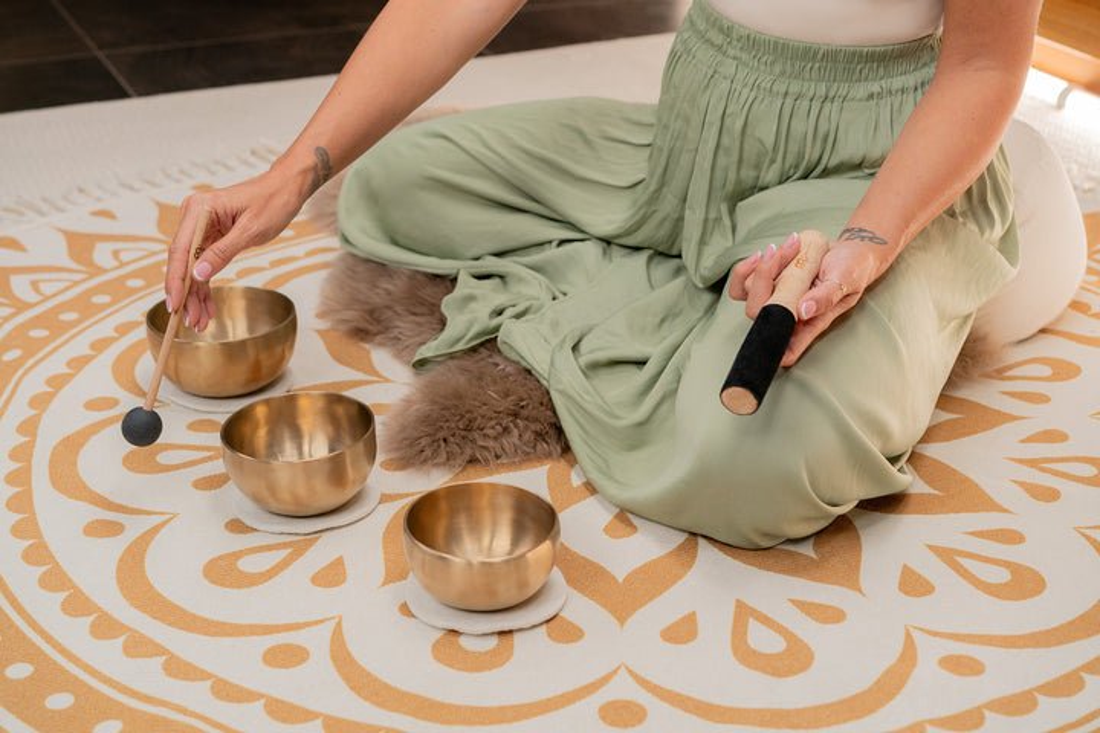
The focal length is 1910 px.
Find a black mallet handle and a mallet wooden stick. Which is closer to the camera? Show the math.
Black mallet handle: at (772, 330), depth ≈ 131.6 cm
Mallet wooden stick: at (147, 416), depth ≈ 149.1 cm
Depths: 131.6 < 149.1
Closer: black mallet handle
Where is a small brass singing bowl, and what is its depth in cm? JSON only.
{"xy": [300, 451], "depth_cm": 154.8}
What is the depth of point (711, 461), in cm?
143.0
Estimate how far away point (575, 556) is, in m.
1.462
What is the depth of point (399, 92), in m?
1.566
